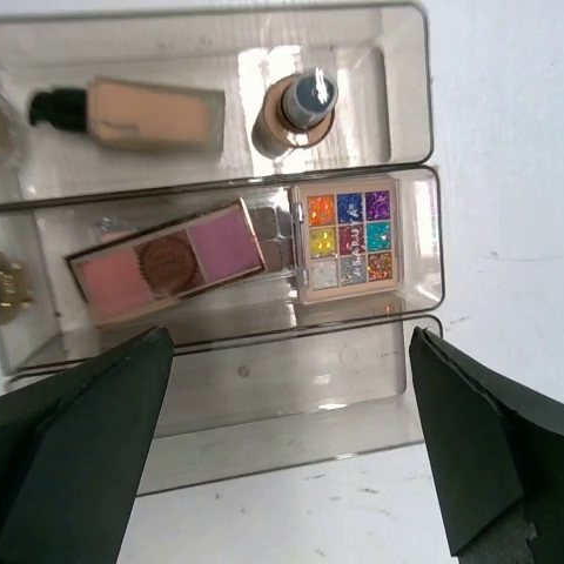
Need to move the gripper toward the small multicoloured palette at pixel [344, 240] — which way sideways should it go? Answer: right
Which way along the image's horizontal axis does the small multicoloured palette at pixel [344, 240] need to go to meet the pinkish palette at pixel [168, 261]? Reply with left or right. Answer: left
So if the arm pushes the gripper 2 inches forward, do the fingertips end up past the pinkish palette at pixel [168, 261] or not? Answer: No
